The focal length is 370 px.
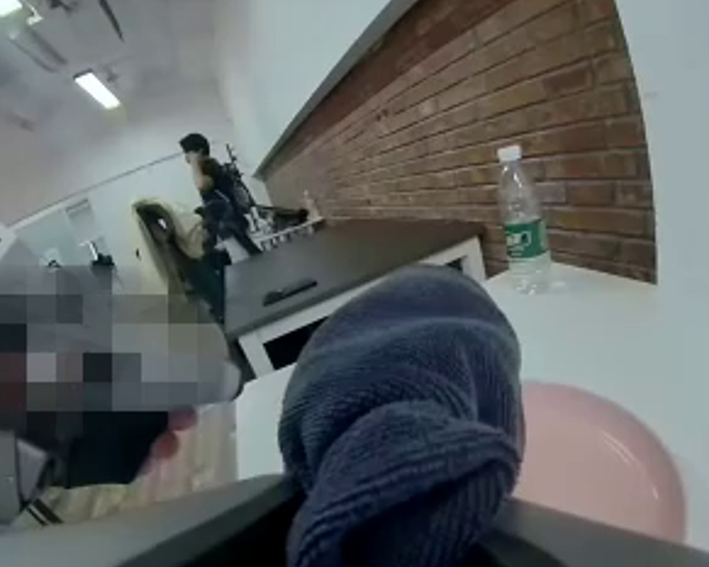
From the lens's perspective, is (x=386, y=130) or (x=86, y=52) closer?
(x=386, y=130)

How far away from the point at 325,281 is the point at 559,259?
63.1 centimetres

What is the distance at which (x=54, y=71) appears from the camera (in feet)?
9.212

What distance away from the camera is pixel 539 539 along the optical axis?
62 mm

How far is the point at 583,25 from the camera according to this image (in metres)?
0.545

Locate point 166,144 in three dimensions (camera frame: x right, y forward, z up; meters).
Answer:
(-2.486, 4.385, 1.856)

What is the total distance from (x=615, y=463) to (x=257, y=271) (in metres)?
1.422

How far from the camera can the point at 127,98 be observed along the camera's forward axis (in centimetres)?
403.8

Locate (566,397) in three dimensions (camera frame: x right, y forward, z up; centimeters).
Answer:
(18.7, 28.8, -10.0)

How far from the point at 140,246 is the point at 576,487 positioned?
52.47 inches

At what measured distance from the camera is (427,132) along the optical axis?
3.853ft

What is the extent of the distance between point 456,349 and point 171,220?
1.305 meters

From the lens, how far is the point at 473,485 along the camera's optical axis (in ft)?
0.225

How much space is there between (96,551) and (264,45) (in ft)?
8.522

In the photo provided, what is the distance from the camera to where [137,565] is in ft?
0.161

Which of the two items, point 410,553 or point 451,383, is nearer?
point 410,553

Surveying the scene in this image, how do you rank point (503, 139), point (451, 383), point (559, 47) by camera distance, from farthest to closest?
point (503, 139) → point (559, 47) → point (451, 383)

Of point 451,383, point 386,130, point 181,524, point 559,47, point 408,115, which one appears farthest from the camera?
point 386,130

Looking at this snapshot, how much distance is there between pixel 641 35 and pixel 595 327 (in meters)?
0.369

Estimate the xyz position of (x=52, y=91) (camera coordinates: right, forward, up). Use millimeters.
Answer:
(-3378, 3130, 2182)

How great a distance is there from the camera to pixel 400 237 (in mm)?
1266

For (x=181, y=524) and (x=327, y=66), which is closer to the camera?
(x=181, y=524)

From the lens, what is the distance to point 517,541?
0.206 ft
